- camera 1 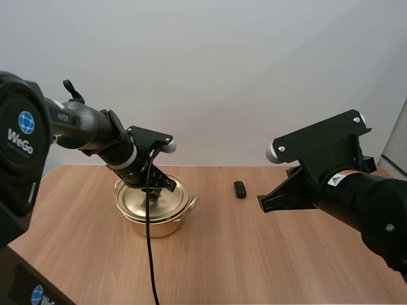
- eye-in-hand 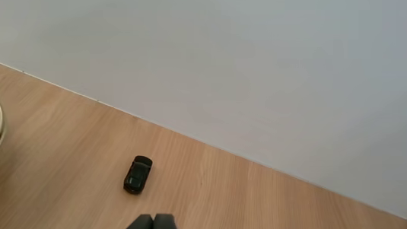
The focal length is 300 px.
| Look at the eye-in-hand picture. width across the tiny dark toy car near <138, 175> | 2.7 cm. |
